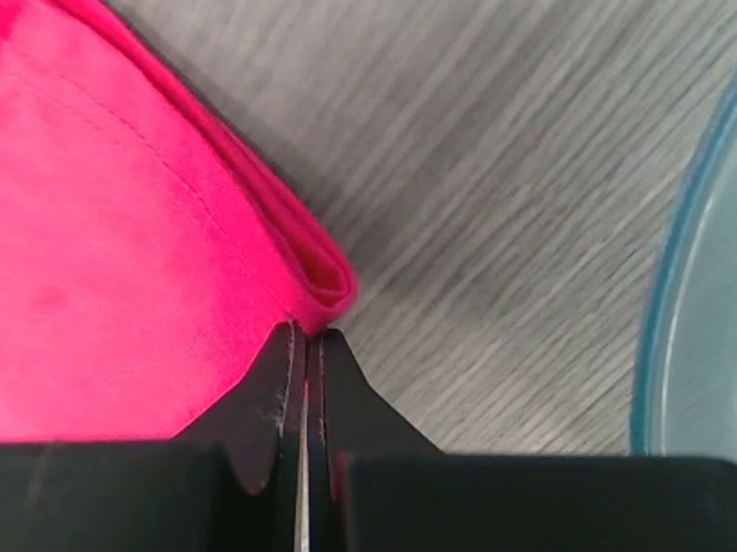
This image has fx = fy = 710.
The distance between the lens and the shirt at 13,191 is one hundred seventy-eight millimetres.
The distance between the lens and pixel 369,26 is one hundred forty-nine millimetres.
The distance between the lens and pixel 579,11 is one hundred thirty-six millimetres.
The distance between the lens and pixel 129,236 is one hundred seventy-one millimetres.
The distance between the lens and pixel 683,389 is one hundred fifty millimetres.
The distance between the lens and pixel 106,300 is one hundred seventy-nine millimetres.
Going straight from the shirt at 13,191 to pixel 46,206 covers eleven millimetres.
